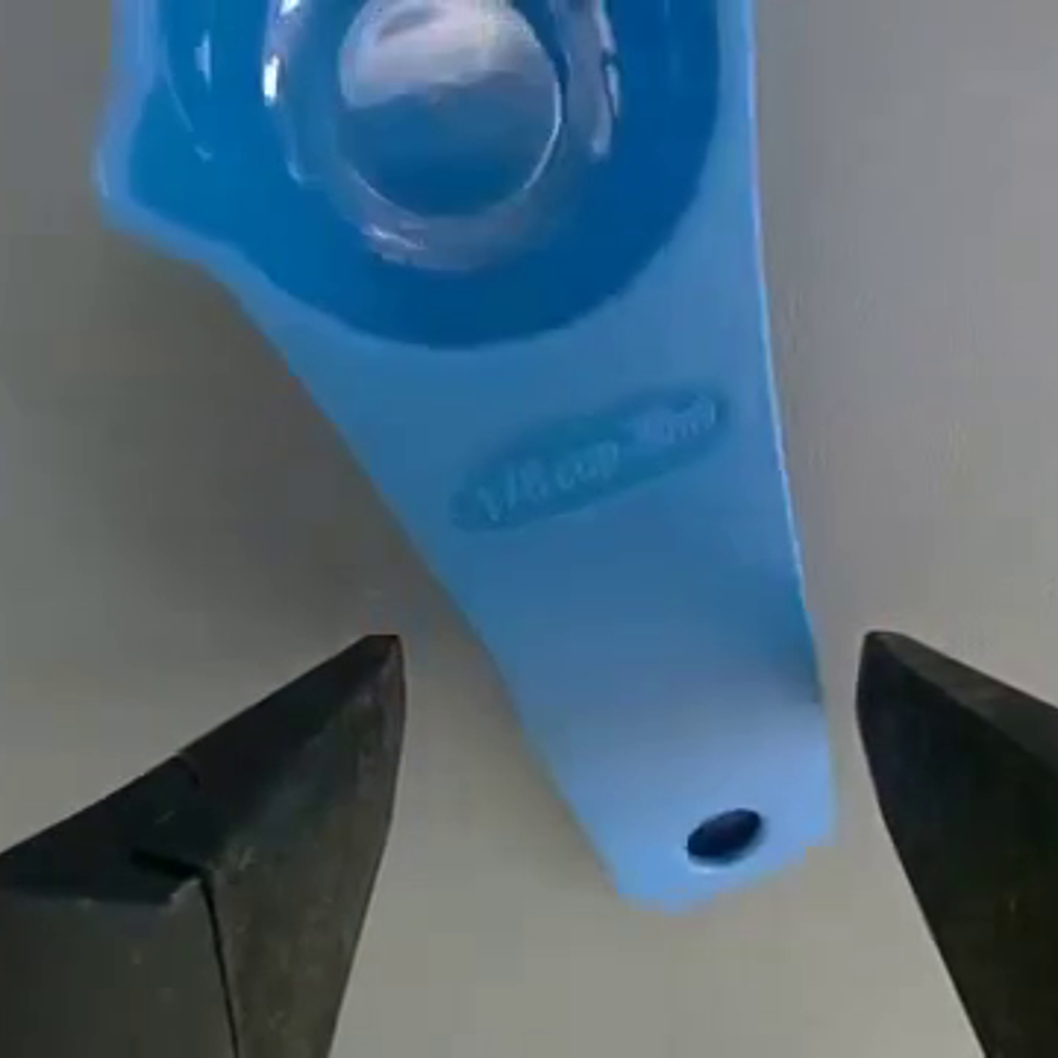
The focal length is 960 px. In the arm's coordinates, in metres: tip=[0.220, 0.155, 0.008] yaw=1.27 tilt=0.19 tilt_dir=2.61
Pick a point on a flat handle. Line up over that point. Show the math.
Flat handle: at (642, 677)
Where the gripper would land: (661, 699)
Offset right in the picture ~ -0.003 m
Offset up in the picture ~ 0.003 m
Picture right, in the arm's axes = (cos(yaw), sin(yaw)) = (cos(1.27), sin(1.27)) = (0.296, 0.955)
Picture up, in the arm's axes = (-sin(yaw), cos(yaw)) = (-0.955, 0.296)
Move = offset right * picture right + offset up * picture up = -0.003 * (0.296, 0.955) + 0.003 * (-0.955, 0.296) = (-0.004, -0.002) m
Target = tip + move = (0.220, 0.155) + (-0.004, -0.002) = (0.216, 0.153) m
Distance to move = sqrt((-0.004)**2 + (-0.002)**2) = 0.004 m
Lined up before moving (within 0.02 m)? 0.004 < 0.02, so yes
